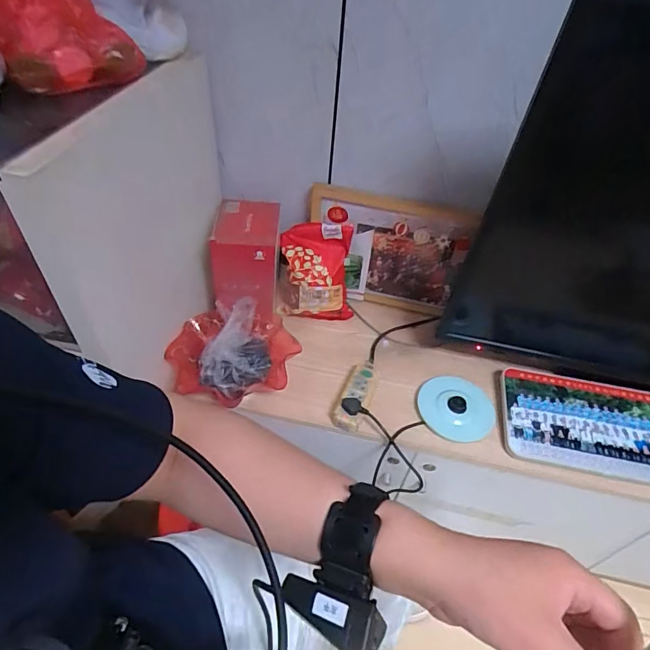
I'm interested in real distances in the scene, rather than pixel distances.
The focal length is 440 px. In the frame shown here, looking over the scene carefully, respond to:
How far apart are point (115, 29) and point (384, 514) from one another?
74.9 centimetres

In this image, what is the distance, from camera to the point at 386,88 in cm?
77.9

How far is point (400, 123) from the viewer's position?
85.6cm

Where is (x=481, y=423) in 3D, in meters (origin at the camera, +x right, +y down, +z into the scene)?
(0.308, 0.192, 0.869)

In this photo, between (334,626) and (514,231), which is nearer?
(334,626)

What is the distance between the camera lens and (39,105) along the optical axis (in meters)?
0.627

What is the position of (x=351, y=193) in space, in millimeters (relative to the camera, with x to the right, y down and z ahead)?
(56, -277, 933)

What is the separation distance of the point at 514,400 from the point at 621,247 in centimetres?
92.1

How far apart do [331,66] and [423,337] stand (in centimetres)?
59.1

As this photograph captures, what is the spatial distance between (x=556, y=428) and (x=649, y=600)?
0.629 m

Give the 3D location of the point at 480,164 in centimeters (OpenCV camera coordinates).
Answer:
(32.2, -33.3, 91.9)

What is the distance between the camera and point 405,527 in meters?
0.293

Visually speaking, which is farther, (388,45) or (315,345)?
(315,345)

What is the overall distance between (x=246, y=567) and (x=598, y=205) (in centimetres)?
142.3

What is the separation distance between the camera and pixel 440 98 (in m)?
0.813

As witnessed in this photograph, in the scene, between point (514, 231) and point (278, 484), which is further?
point (514, 231)

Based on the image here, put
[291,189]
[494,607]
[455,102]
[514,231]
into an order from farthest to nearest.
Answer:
[514,231]
[291,189]
[455,102]
[494,607]

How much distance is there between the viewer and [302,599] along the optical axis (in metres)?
0.298

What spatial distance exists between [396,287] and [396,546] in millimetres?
822

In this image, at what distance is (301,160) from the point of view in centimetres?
109.1

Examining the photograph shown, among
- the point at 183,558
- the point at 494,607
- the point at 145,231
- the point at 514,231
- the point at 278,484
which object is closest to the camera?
the point at 494,607

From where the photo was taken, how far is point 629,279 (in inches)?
60.24

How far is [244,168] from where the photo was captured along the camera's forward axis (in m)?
1.156
